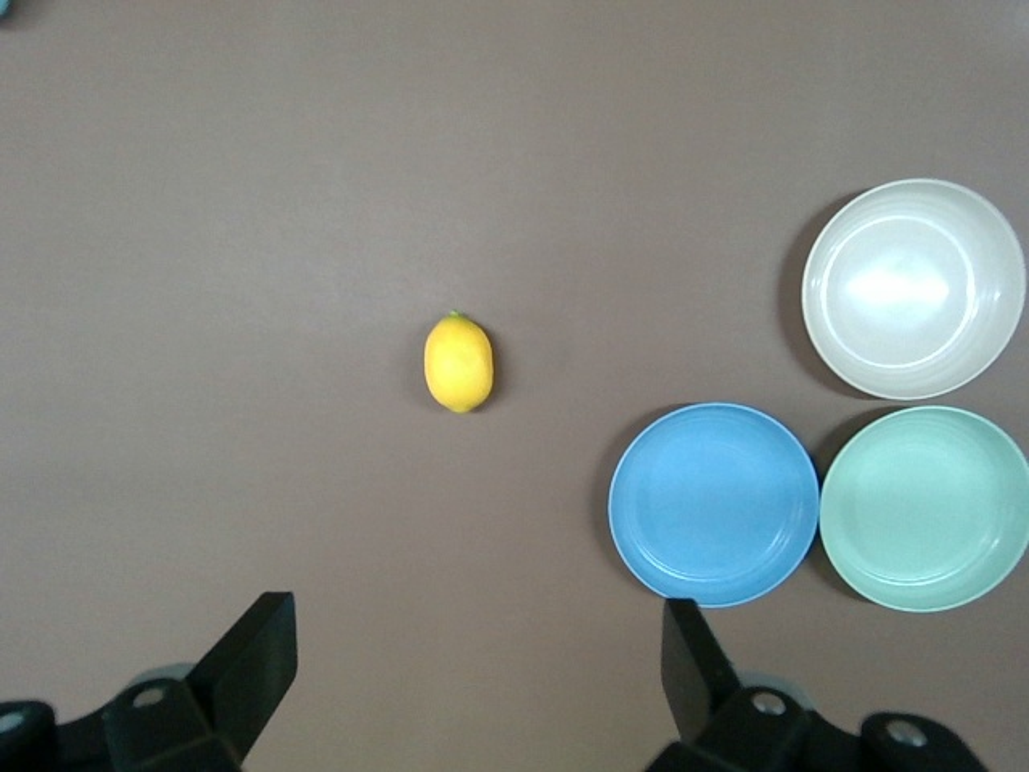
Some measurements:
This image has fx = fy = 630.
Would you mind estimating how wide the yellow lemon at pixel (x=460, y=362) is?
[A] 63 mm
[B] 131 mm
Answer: A
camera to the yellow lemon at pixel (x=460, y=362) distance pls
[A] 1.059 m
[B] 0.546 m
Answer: B
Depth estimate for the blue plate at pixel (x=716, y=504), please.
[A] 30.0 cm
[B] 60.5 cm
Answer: B
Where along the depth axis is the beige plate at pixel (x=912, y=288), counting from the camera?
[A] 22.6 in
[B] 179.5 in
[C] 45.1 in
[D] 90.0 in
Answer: A
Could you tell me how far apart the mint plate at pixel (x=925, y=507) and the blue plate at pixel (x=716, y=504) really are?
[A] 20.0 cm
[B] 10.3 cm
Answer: A
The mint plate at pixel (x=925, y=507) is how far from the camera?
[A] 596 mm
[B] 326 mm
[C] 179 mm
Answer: A
